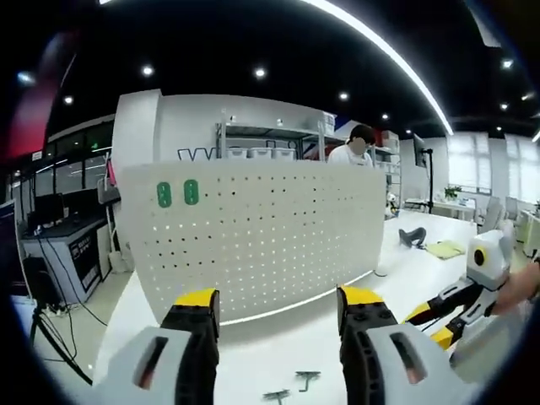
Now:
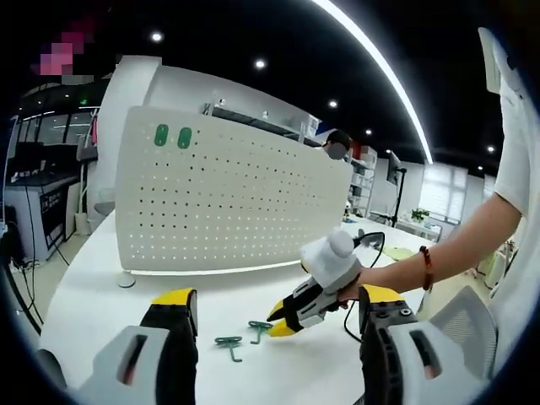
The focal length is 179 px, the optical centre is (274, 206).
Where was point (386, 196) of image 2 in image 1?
[416, 179]
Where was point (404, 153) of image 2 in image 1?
[424, 131]
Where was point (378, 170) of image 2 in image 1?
[403, 153]
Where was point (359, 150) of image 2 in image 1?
[380, 136]
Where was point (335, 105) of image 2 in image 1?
[346, 96]
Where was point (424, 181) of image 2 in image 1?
[450, 155]
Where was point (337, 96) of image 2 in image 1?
[346, 87]
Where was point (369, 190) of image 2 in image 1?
[399, 176]
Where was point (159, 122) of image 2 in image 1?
[159, 181]
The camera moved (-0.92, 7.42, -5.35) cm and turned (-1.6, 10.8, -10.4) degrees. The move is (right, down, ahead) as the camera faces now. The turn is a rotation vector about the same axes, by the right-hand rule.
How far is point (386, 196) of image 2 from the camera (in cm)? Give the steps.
Same point in image 1: (416, 179)
Lens distortion: too large to triangulate
Depth ≈ 473.5 cm
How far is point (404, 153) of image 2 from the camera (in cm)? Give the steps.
Same point in image 1: (424, 131)
Lens distortion: too large to triangulate
Depth ≈ 450.9 cm
